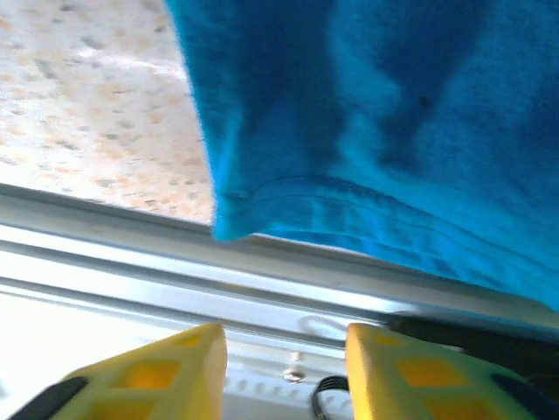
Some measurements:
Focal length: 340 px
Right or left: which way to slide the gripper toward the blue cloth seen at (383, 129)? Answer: right
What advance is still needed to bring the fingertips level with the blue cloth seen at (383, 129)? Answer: about 0.9 in
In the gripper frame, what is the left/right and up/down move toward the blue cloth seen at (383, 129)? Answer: right 1.0 in / up 2.1 in
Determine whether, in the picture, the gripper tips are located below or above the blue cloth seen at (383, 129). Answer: below
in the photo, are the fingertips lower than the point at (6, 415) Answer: no
